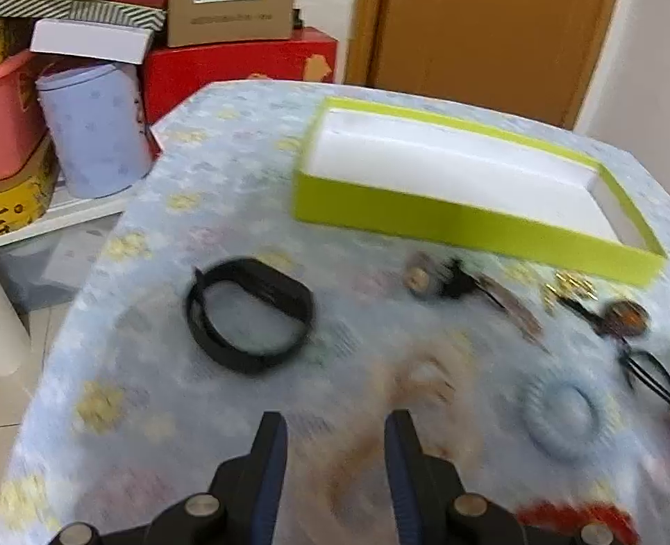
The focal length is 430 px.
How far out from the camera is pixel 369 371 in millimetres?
192

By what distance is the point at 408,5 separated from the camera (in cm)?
89.7

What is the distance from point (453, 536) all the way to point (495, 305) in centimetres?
18.3

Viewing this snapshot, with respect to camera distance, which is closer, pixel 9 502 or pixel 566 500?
pixel 9 502

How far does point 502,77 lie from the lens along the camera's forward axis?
1.125 m

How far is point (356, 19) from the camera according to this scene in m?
0.911

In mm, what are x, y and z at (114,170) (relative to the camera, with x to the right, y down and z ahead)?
(-410, -198, 706)

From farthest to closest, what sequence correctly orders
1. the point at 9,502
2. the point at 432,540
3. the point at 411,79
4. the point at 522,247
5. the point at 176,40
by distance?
the point at 411,79, the point at 176,40, the point at 522,247, the point at 9,502, the point at 432,540

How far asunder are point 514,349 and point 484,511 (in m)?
0.157

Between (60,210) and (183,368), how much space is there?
0.705 metres

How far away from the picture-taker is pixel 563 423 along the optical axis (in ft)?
0.584

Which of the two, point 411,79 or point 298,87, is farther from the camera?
point 411,79

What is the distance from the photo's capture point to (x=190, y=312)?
0.187 metres

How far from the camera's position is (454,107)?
1.581ft

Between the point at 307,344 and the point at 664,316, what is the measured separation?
0.267 m

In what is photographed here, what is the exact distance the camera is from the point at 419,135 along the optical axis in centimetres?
37.2

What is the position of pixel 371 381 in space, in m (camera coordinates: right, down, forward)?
(0.017, 0.049, 0.188)

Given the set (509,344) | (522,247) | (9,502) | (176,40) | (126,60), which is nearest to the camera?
(9,502)

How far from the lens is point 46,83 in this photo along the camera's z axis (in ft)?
1.834

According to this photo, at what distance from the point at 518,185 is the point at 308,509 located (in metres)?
0.317

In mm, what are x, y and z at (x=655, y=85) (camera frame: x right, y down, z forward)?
(1055, -653, 1015)

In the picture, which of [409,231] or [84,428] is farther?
[409,231]

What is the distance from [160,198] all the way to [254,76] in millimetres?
621
